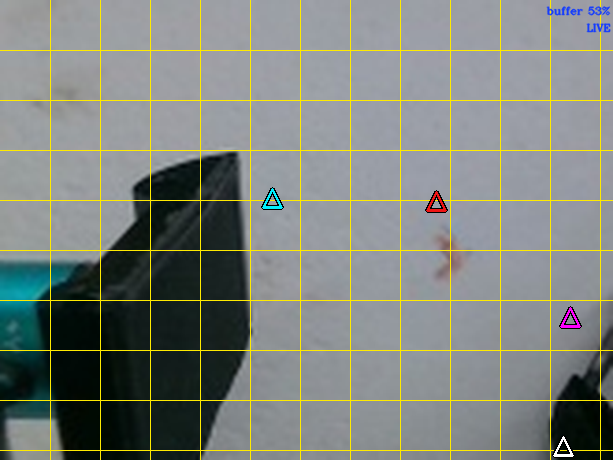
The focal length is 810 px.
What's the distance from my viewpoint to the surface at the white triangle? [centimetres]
13.9 cm.
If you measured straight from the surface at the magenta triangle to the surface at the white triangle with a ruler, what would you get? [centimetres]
2.8 cm.
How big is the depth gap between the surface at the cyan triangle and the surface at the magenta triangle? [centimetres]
2.7 cm.
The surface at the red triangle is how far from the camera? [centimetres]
17.8 cm.
